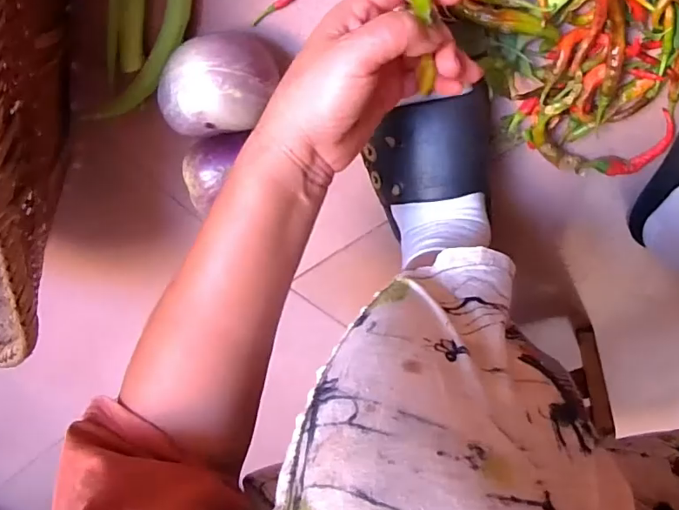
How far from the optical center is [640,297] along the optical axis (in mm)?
1896

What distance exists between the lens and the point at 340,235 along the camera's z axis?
0.523 metres

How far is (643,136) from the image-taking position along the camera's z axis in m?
0.445

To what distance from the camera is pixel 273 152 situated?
274 mm

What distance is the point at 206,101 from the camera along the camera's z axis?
0.348m

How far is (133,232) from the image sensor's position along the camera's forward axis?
1.739 ft

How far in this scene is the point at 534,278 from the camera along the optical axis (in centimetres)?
65.6

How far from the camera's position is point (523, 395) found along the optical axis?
0.591 feet

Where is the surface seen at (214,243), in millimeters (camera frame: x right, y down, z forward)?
(-67, -5, 280)

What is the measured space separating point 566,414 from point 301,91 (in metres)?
0.193

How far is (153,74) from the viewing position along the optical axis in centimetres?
37.7

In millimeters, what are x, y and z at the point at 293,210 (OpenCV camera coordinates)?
(-26, -23, 291)

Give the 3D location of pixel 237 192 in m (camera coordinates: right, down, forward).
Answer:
(-0.055, -0.032, 0.278)
